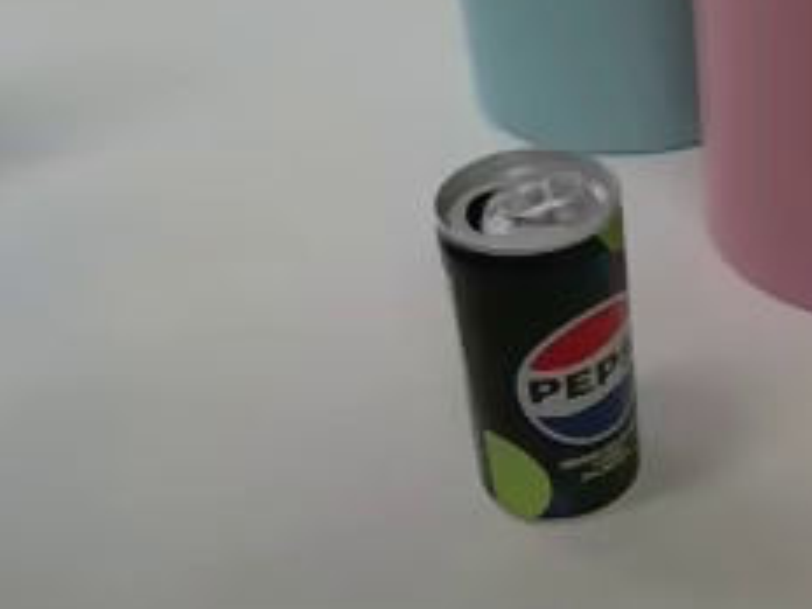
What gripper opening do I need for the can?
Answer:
The can is approximately 46 mm in width.
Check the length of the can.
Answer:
End to end, the can spans about 109 mm.
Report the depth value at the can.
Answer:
Relative to the camera, the can sits at a depth of 363 mm.
